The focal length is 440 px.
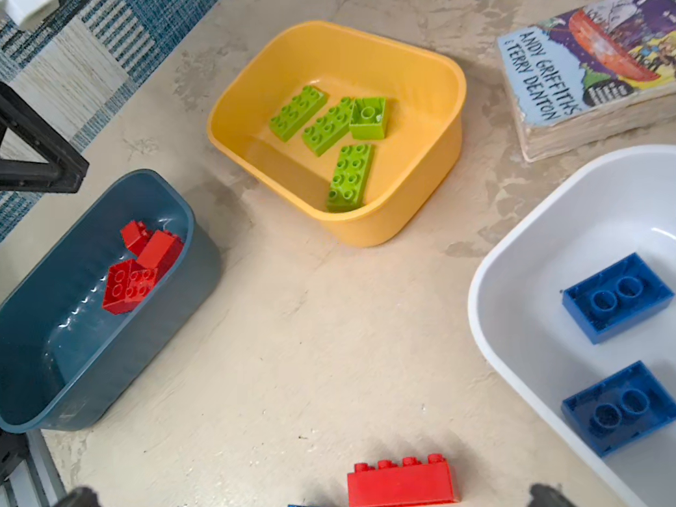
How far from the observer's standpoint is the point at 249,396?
0.363 m

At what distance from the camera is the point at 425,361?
32.6 centimetres

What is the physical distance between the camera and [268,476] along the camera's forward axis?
326 millimetres

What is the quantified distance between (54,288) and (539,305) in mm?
476

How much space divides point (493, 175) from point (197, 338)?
30.1cm

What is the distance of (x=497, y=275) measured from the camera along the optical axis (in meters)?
0.281

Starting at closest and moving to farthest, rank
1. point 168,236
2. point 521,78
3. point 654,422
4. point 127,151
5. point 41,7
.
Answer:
point 654,422 < point 41,7 < point 521,78 < point 168,236 < point 127,151

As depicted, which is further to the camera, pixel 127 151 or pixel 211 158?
pixel 127 151

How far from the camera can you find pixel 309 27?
0.468 metres

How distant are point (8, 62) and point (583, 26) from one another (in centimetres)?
72.1

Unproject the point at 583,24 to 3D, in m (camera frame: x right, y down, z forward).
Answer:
(0.204, -0.178, 0.386)

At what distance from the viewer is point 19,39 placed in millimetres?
613

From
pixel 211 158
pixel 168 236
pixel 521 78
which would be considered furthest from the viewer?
pixel 211 158

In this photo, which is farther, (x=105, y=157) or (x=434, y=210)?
(x=105, y=157)

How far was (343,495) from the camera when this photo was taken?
0.989ft

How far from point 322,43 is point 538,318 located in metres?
0.335

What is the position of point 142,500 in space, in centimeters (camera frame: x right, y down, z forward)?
(-16.6, 19.4, 35.3)

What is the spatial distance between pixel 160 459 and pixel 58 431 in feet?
0.458

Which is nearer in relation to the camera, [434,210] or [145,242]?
[434,210]

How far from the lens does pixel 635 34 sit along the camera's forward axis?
360 mm

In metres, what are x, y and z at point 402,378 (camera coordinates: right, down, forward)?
(0.047, 0.087, 0.326)

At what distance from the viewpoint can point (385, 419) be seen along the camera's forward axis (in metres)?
0.316

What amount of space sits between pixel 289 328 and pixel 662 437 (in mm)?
262
